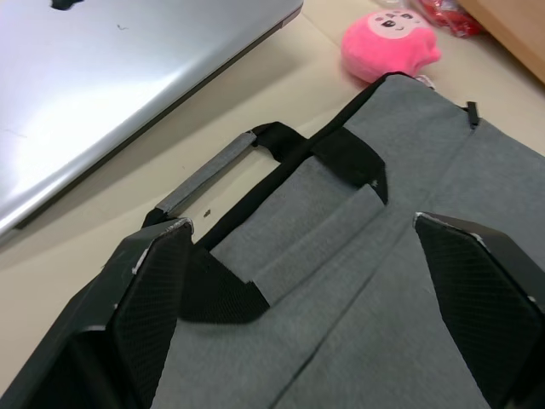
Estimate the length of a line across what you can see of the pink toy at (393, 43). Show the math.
Physical size ≈ 8.8 cm
Edge pixels: (341, 51), (435, 38)
Apparent size = sqrt((435 - 341)^2 + (51 - 38)^2) = 95 px
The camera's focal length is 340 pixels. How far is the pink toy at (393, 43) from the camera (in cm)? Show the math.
Distance from the camera = focal length * physical size / apparent size = 340 * 8.8 / 95 = 31.5 cm
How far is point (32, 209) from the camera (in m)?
0.215
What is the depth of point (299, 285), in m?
0.180
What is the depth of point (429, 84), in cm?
32.3
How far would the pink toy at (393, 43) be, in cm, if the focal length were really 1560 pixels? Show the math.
Distance from the camera = focal length * physical size / apparent size = 1560 * 8.8 / 95 = 144.5 cm
